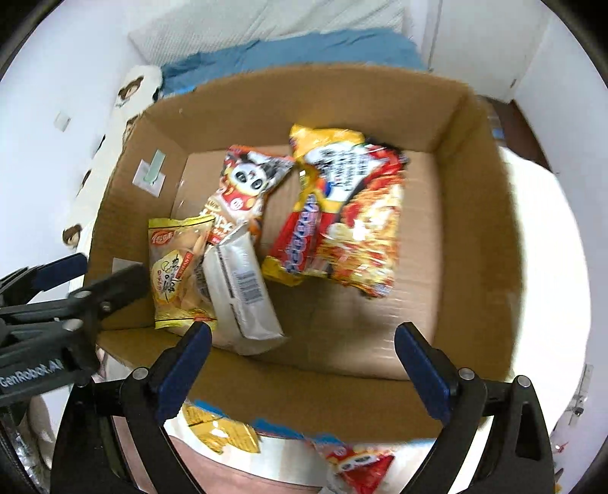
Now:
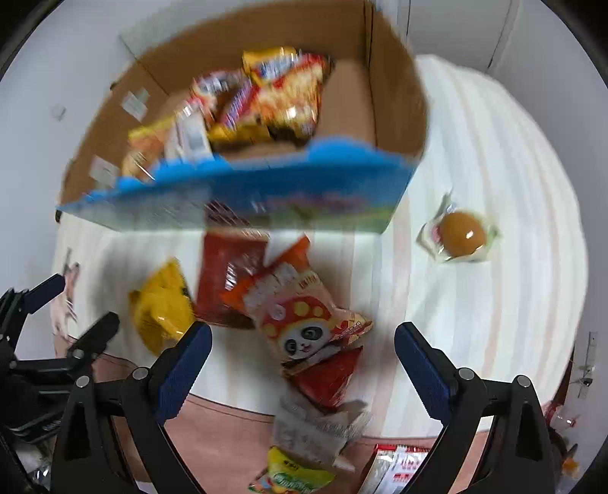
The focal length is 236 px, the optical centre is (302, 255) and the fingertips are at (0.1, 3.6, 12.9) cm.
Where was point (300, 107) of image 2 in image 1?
[377, 264]
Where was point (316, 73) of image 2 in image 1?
[395, 203]
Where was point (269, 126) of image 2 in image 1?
[339, 279]
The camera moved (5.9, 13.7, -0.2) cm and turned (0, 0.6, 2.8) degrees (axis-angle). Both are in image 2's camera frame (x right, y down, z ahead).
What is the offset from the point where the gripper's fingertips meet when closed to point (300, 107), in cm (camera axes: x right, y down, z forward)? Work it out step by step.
Same point in image 1: (377, 264)
Lens distortion: too large to triangulate
Depth by eye ≈ 18.1 cm
Right of the camera ≈ -0.3 cm
Down from the camera ≈ -13.3 cm
Offset = (right, down, depth) - fingertips = (-0.3, -13.3, 18.1) - (0.1, 3.6, 12.9) = (-0.4, -16.9, 5.2) cm
Would the fingertips close on that exact spot? no
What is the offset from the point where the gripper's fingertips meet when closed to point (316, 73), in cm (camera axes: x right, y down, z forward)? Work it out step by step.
Same point in image 1: (395, 203)
Lens distortion: too large to triangulate
Depth by eye ≈ 18.4 cm
Right of the camera ≈ 1.4 cm
Down from the camera ≈ -18.3 cm
Offset = (right, down, depth) - fingertips = (1.4, -18.3, 18.4) - (0.1, 3.6, 12.9) = (1.3, -21.9, 5.5) cm
Would the fingertips close on that exact spot? no
